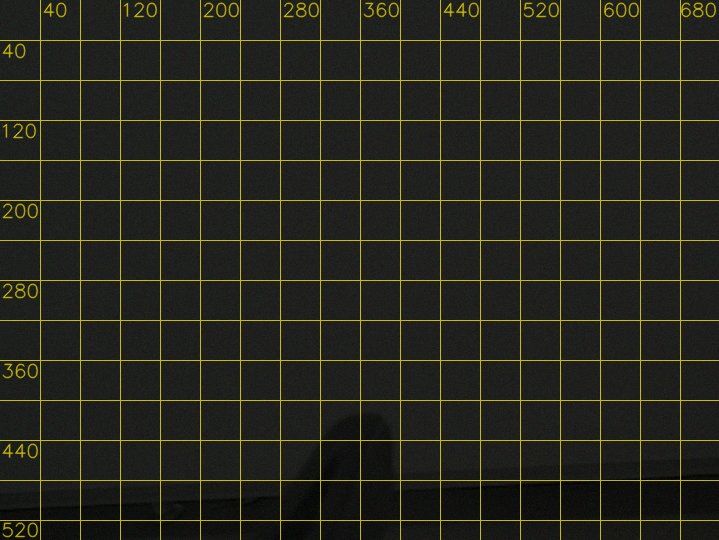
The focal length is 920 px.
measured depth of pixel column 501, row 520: 95 cm
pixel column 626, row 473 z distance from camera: 87 cm
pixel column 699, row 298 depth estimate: 79 cm
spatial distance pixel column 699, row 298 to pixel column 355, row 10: 38 cm
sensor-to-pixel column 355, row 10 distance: 79 cm
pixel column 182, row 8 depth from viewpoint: 82 cm
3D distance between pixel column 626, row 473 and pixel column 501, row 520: 16 cm
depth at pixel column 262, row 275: 89 cm
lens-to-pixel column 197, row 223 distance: 89 cm
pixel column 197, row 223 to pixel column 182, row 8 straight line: 19 cm
